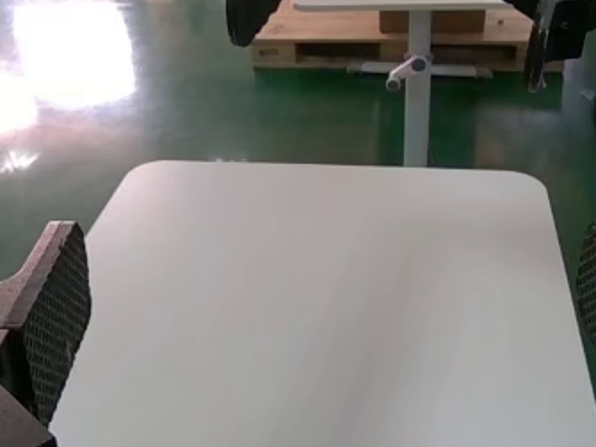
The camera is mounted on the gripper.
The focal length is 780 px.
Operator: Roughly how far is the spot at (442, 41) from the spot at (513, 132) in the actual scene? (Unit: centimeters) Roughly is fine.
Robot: 50
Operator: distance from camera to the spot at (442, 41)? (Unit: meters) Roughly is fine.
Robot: 2.48
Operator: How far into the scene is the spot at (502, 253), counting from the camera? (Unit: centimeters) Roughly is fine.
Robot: 87
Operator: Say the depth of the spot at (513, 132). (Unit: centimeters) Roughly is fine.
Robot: 212
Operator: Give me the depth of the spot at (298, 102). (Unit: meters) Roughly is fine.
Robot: 2.62
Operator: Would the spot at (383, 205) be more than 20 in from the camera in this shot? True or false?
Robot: true
